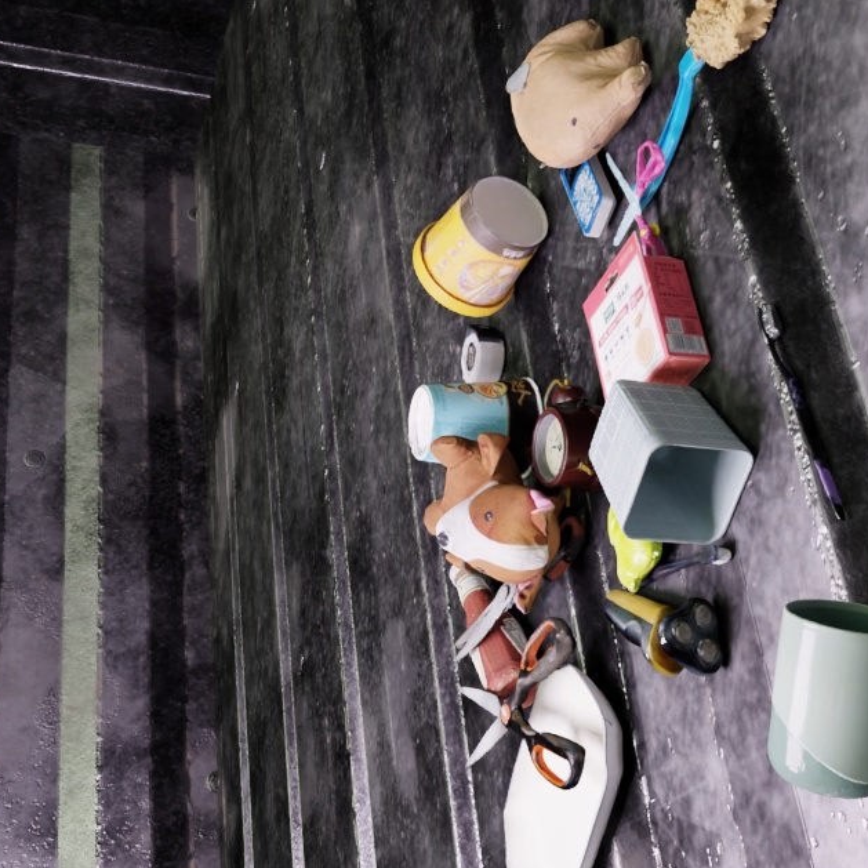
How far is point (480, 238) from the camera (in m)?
1.297
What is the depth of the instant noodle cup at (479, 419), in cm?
134.0
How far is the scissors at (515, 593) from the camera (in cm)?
127.6
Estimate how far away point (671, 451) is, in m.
0.958
